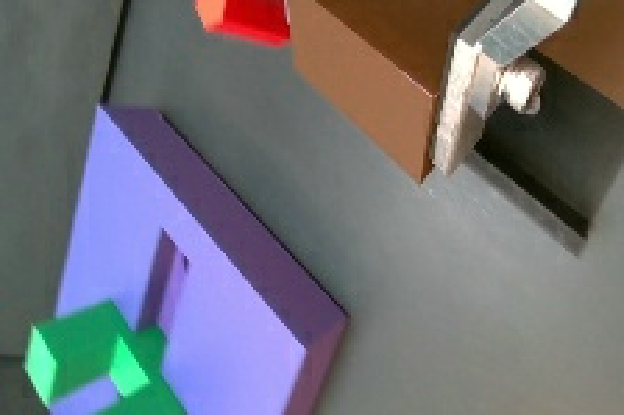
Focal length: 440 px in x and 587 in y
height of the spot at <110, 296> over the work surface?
5.4 centimetres
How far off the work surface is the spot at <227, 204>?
1.9 centimetres
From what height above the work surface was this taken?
25.6 centimetres
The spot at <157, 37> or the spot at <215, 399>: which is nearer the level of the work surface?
the spot at <157, 37>
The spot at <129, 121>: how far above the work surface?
4.0 centimetres
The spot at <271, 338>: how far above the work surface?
5.4 centimetres
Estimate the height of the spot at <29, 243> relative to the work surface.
3.5 centimetres
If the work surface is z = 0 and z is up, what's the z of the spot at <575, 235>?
4.8 centimetres
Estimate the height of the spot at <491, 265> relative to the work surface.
0.0 centimetres
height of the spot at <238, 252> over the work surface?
4.3 centimetres
